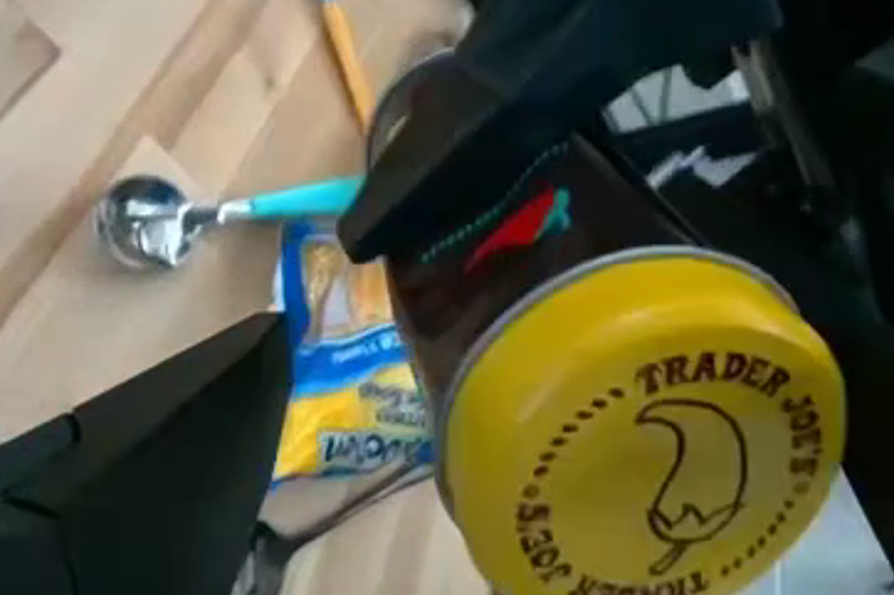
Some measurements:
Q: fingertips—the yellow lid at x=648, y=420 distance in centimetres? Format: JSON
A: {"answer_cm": 2.6}
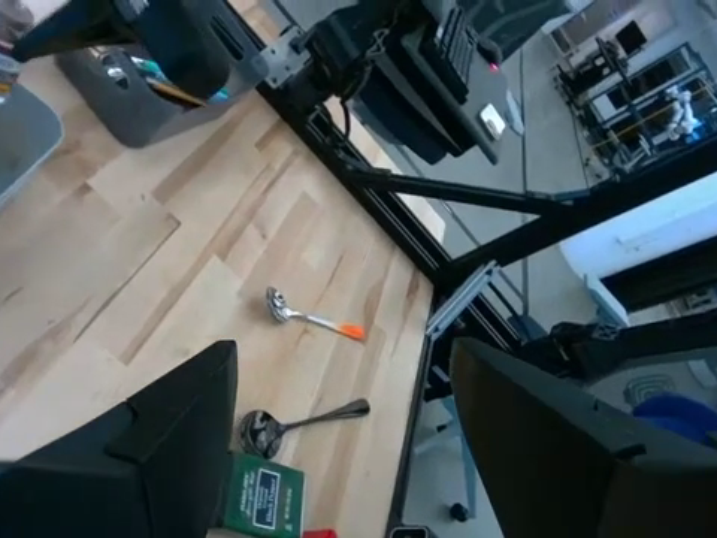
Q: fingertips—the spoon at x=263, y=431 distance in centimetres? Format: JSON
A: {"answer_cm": 35.0}
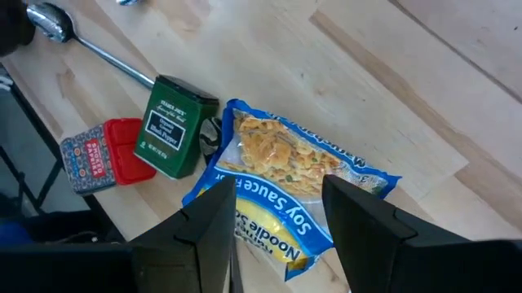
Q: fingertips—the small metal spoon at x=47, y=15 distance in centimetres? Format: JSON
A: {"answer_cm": 36.7}
